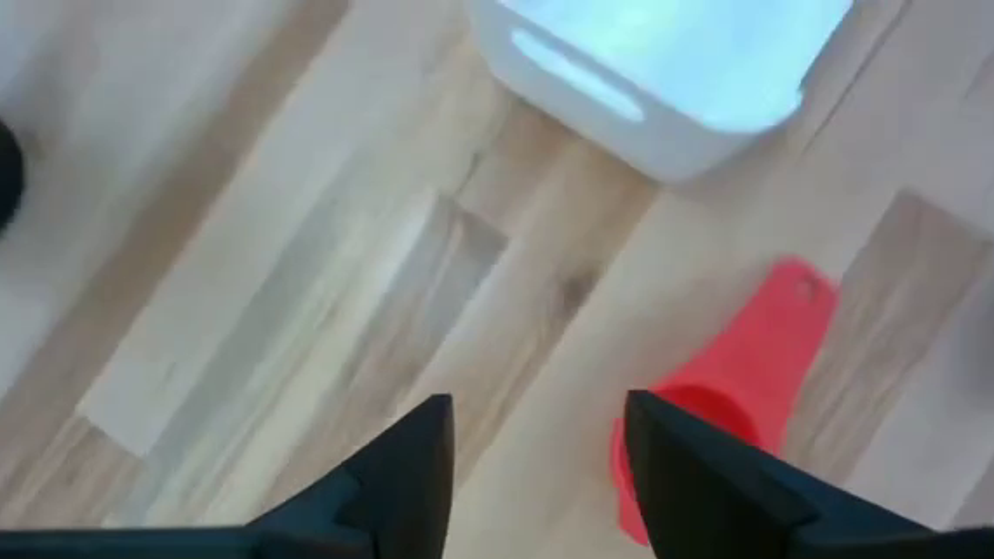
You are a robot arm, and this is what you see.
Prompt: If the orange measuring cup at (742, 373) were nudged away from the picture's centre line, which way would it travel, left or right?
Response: right

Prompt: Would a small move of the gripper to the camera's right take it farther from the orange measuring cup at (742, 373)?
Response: no

